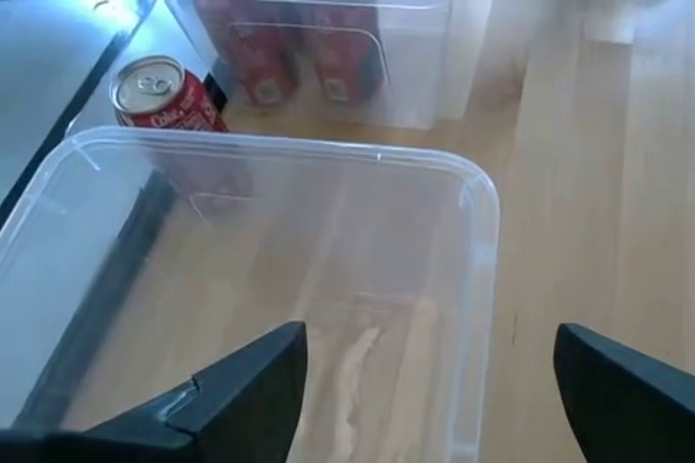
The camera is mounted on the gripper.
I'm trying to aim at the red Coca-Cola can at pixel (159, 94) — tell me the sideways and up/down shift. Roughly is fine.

That's 16 cm left and 6 cm up.

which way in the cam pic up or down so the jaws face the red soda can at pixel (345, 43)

Up in the wrist-cam view.

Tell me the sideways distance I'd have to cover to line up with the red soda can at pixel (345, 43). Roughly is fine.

Approximately 3 cm left.

